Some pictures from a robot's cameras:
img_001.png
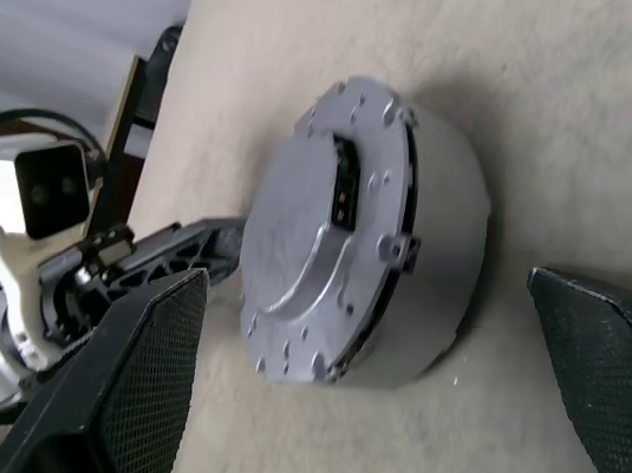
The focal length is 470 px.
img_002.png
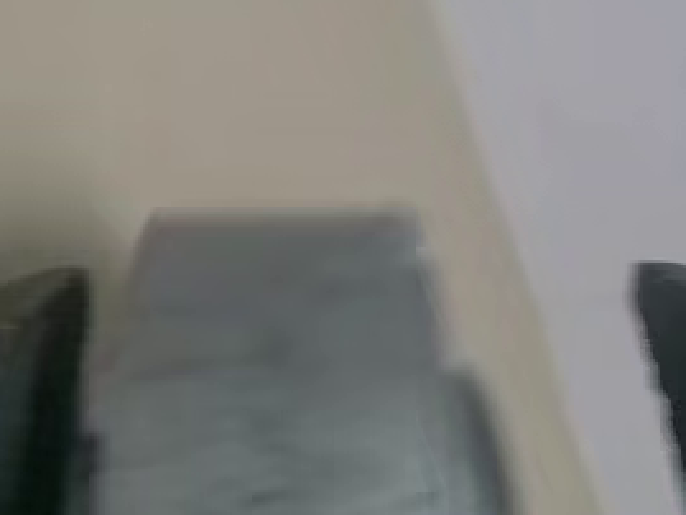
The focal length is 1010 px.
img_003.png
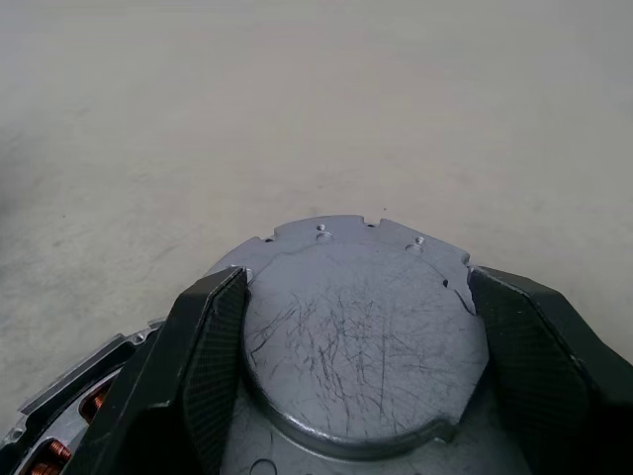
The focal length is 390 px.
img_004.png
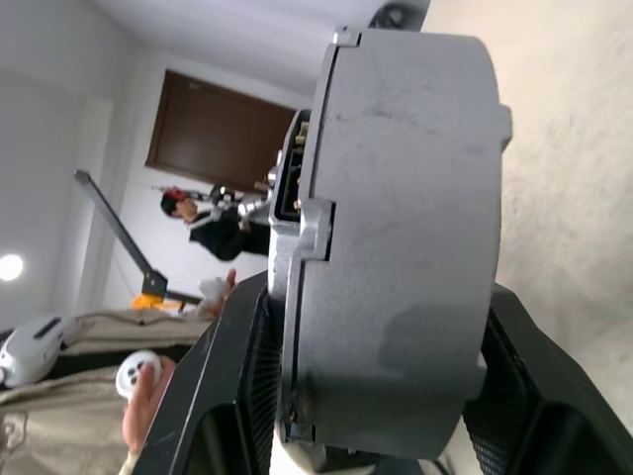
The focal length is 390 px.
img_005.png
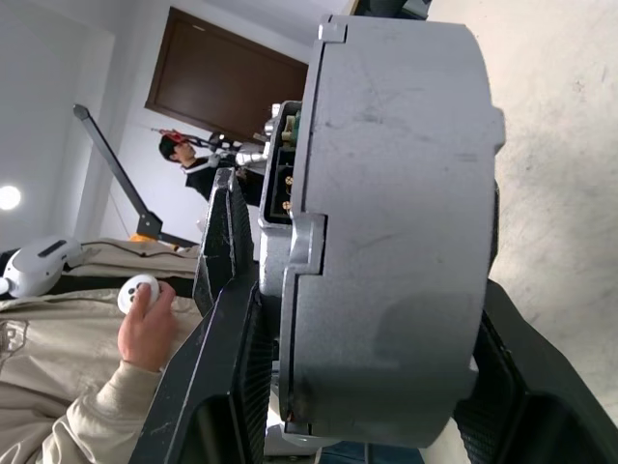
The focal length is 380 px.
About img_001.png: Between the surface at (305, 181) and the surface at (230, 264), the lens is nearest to the surface at (305, 181).
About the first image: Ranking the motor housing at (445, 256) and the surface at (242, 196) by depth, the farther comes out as the surface at (242, 196).
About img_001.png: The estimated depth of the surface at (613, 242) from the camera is 94mm.
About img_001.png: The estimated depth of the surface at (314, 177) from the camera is 121mm.
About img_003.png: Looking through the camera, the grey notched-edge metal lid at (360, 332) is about 89mm away.
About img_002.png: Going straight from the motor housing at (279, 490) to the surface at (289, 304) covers 20mm.
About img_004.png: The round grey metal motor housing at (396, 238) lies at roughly 64mm from the camera.
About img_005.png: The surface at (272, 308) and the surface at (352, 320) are 20mm apart.
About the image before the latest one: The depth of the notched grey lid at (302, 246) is 66mm.
